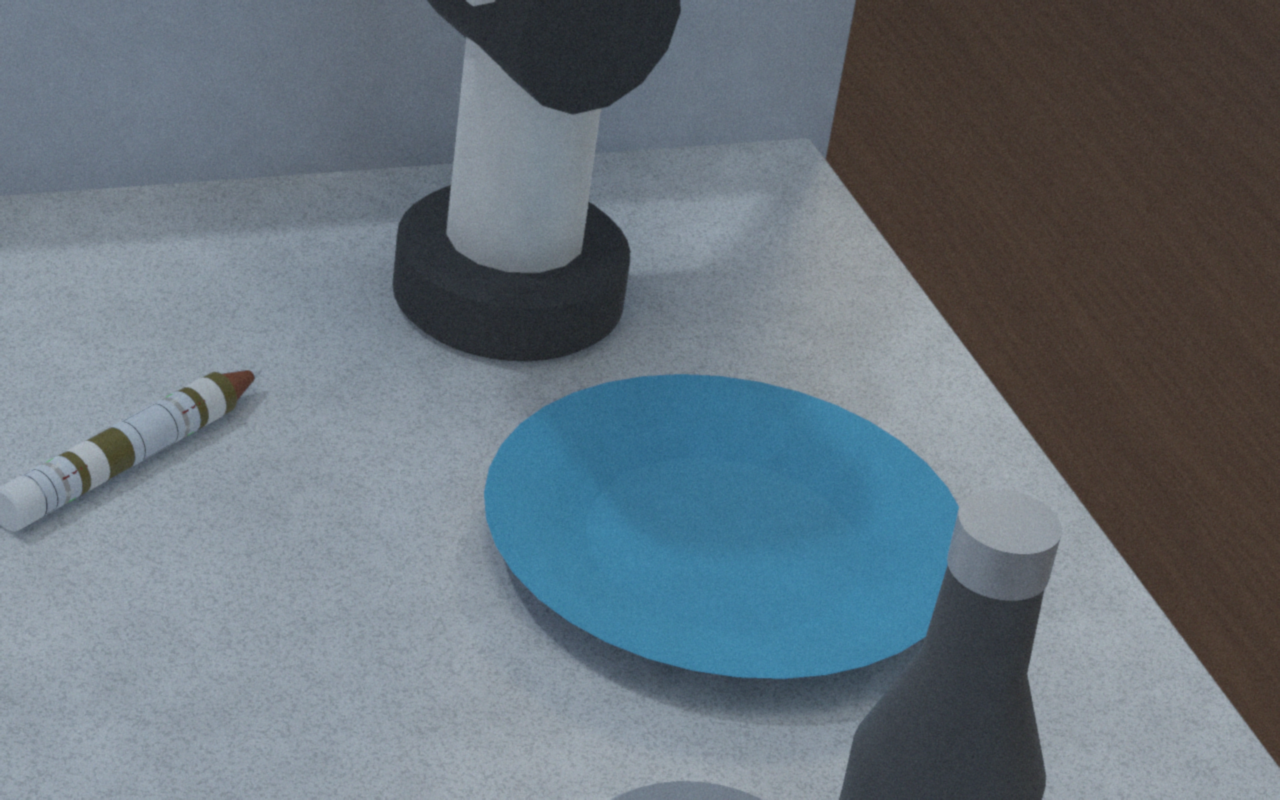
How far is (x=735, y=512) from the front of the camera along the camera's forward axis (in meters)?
1.18

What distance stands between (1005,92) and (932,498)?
2164 millimetres

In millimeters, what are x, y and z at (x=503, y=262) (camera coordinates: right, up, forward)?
(-60, 60, 1244)

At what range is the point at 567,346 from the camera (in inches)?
49.28

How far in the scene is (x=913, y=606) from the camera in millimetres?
1123

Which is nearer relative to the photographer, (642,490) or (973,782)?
(973,782)

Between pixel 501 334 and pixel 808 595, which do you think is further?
pixel 501 334

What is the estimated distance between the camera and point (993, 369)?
2.80 meters

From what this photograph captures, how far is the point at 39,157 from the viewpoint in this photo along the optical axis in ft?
4.28

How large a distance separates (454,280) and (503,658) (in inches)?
8.42

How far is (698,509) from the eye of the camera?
3.850 feet

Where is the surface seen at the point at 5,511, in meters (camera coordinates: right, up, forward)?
(-0.248, -0.044, 1.107)

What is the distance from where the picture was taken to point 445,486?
117.1cm

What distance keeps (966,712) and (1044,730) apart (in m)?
0.27

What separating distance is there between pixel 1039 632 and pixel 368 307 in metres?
0.34

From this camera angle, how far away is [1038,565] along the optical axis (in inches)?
31.57

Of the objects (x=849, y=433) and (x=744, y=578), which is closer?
(x=744, y=578)
